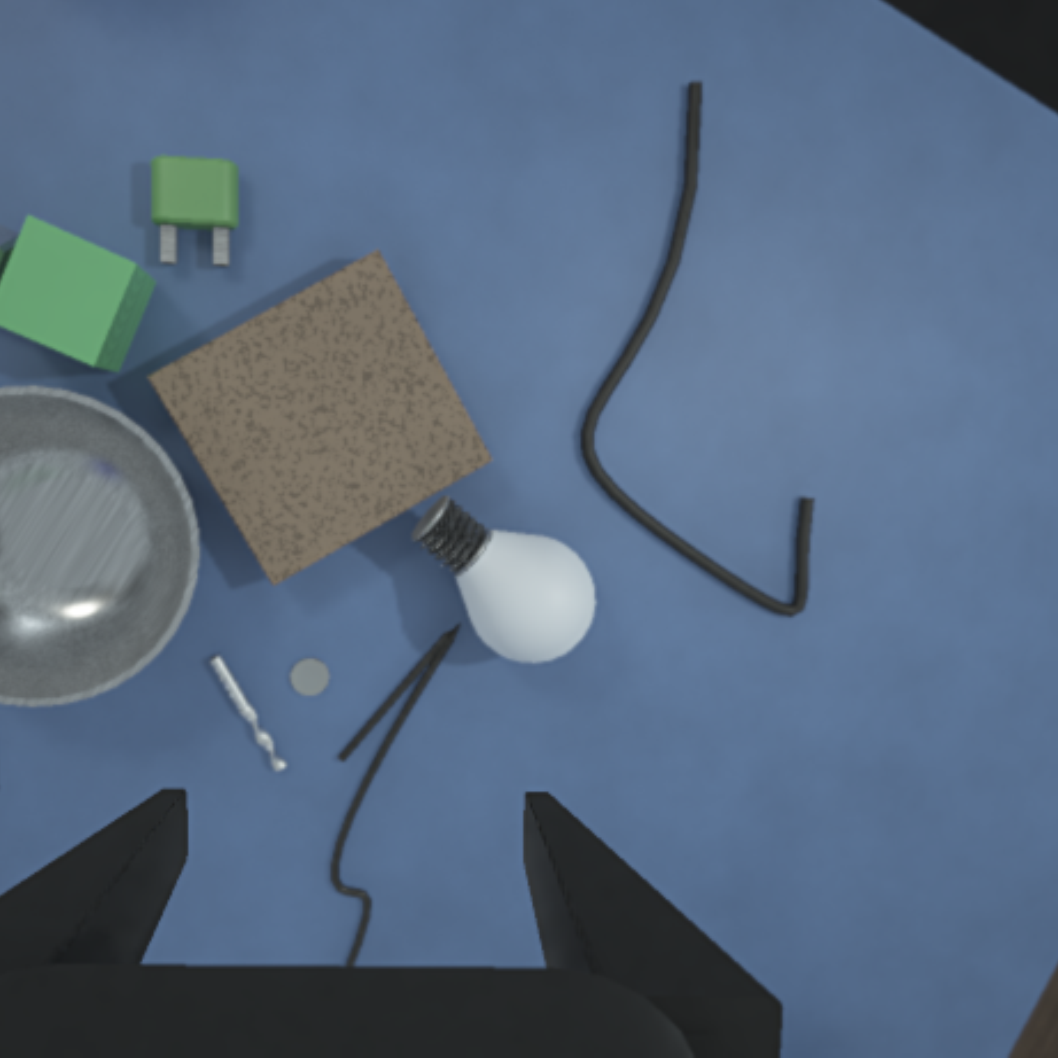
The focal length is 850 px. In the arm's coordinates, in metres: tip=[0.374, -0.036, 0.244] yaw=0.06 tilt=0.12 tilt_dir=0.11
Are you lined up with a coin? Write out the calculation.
Coin: pixel (310, 675)
Where the gripper would land: (329, 581)
Error right in the image ~ -0.009 m
Error up in the image ~ -0.045 m
Image right, in the arm's axes = (cos(yaw), sin(yaw)) = (cos(0.06), sin(0.06)) = (0.998, 0.060)
Image up, in the arm's axes = (-sin(yaw), cos(yaw)) = (-0.060, 0.998)
Move = error right * image right + error up * image up = -0.009 * (0.998, 0.060) + (-0.045) * (-0.060, 0.998) = (-0.006, -0.045) m
New position = tip + move = (0.374, -0.036) + (-0.006, -0.045) = (0.368, -0.081) m
Length of the move = sqrt((-0.006)**2 + (-0.045)**2) = 0.045 m
Lined up (within 0.02 m)? 0.045 >= 0.02, so no
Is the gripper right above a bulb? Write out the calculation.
Bulb: pixel (512, 584)
Where the gripper would land: (329, 581)
Error right in the image ~ 0.076 m
Error up in the image ~ 0.007 m
Image right, in the arm's axes = (cos(yaw), sin(yaw)) = (cos(0.06), sin(0.06)) = (0.998, 0.060)
Image up, in the arm's axes = (-sin(yaw), cos(yaw)) = (-0.060, 0.998)
Move = error right * image right + error up * image up = 0.076 * (0.998, 0.060) + 0.007 * (-0.060, 0.998) = (0.075, 0.012) m
New position = tip + move = (0.374, -0.036) + (0.075, 0.012) = (0.449, -0.024) m
Length of the move = sqrt(0.075**2 + 0.012**2) = 0.076 m
Lined up (within 0.02 m)? 0.076 >= 0.02, so no
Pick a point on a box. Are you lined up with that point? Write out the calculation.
Box: pixel (322, 416)
Where the gripper would land: (329, 581)
Error right in the image ~ -0.003 m
Error up in the image ~ 0.076 m
Image right, in the arm's axes = (cos(yaw), sin(yaw)) = (cos(0.06), sin(0.06)) = (0.998, 0.060)
Image up, in the arm's axes = (-sin(yaw), cos(yaw)) = (-0.060, 0.998)
Move = error right * image right + error up * image up = -0.003 * (0.998, 0.060) + 0.076 * (-0.060, 0.998) = (-0.008, 0.076) m
New position = tip + move = (0.374, -0.036) + (-0.008, 0.076) = (0.366, 0.040) m
Length of the move = sqrt((-0.008)**2 + 0.076**2) = 0.076 m
Lined up (within 0.02 m)? 0.076 >= 0.02, so no
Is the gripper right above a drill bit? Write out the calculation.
Drill bit: pixel (244, 708)
Where the gripper would land: (329, 581)
Error right in the image ~ -0.039 m
Error up in the image ~ -0.058 m
Image right, in the arm's axes = (cos(yaw), sin(yaw)) = (cos(0.06), sin(0.06)) = (0.998, 0.060)
Image up, in the arm's axes = (-sin(yaw), cos(yaw)) = (-0.060, 0.998)
Move = error right * image right + error up * image up = -0.039 * (0.998, 0.060) + (-0.058) * (-0.060, 0.998) = (-0.035, -0.060) m
New position = tip + move = (0.374, -0.036) + (-0.035, -0.060) = (0.339, -0.096) m
Length of the move = sqrt((-0.035)**2 + (-0.060)**2) = 0.069 m
Lined up (within 0.02 m)? 0.069 >= 0.02, so no
